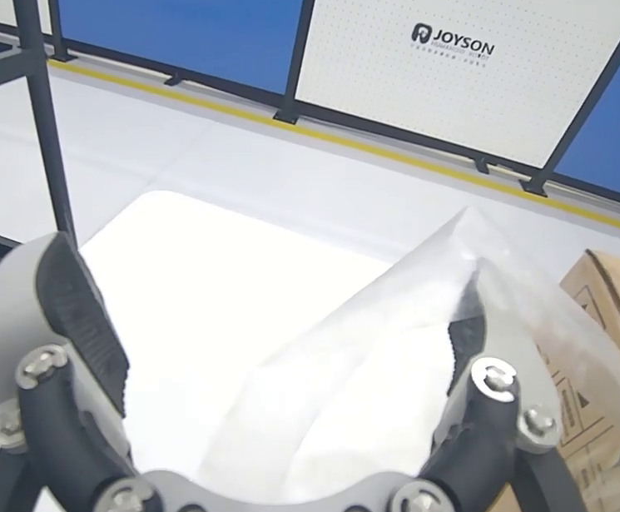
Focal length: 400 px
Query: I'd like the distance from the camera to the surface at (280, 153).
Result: 201 cm.
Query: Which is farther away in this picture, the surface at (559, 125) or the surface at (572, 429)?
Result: The surface at (559, 125).
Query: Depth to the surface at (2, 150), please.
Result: 146 cm.
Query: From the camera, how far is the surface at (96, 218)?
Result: 133 cm.
